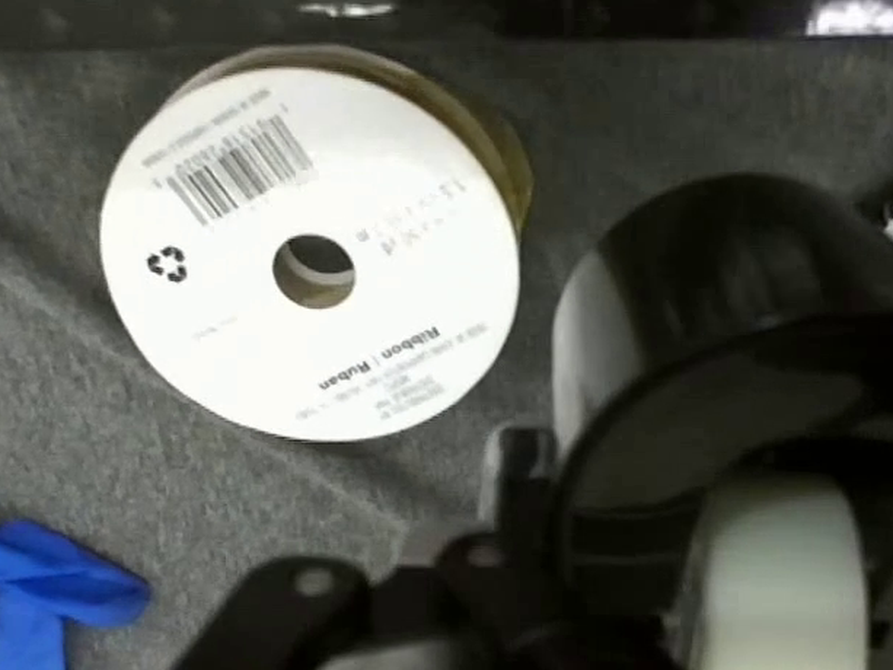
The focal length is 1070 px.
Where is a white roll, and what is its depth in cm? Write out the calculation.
Pixel: (774, 578)
Endpoints: (688, 598), (867, 598)
Size in the image = 867 − 688 = 179 px
Actual size ≈ 2.5 cm
Distance from the camera = focal length × actual size ÷ size in the image = 1070 × 2.5 ÷ 179 = 14.9 cm
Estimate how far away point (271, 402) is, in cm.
28.0
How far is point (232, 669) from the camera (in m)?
0.100
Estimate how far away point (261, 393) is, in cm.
27.8
